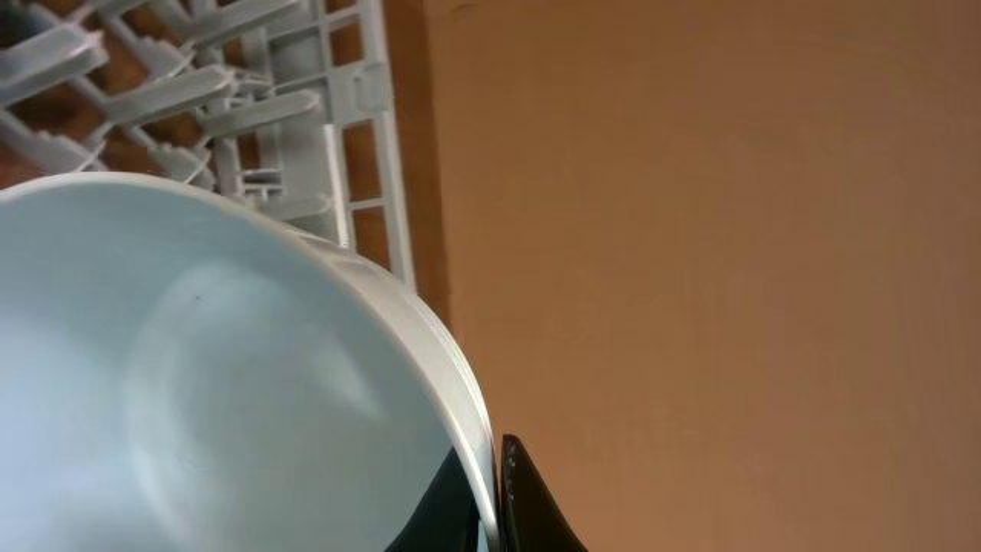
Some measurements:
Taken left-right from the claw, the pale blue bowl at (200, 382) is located 6.9 centimeters left.
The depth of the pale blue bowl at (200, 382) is 12.0 centimeters.
